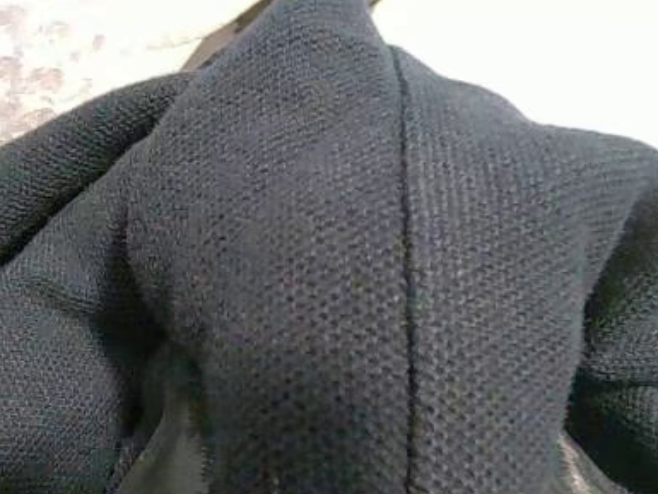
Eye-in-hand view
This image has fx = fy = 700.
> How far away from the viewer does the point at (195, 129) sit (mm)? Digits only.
74
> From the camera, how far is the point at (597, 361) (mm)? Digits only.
85
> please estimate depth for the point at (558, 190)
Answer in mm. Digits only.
65
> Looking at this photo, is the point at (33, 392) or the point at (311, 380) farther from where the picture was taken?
point at (33, 392)
